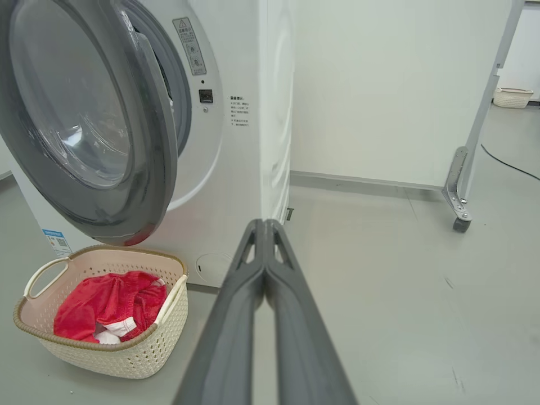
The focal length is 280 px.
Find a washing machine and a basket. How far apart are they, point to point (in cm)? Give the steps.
Washing machine: pixel (137, 89), depth ≈ 27.6 cm
Basket: pixel (132, 359), depth ≈ 42.9 cm
Difference in the image plane ≈ 36.5 cm
Depth difference = 42.9 − 27.6 = 15.3 cm
Distance = √(difference in the image plane² + depth difference²) = √(36.5² + 15.3²) = 39.6 cm
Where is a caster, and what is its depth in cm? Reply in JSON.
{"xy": [459, 224], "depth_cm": 84.4}
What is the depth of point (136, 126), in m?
0.313
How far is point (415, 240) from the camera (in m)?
0.831
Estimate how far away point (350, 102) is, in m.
0.885
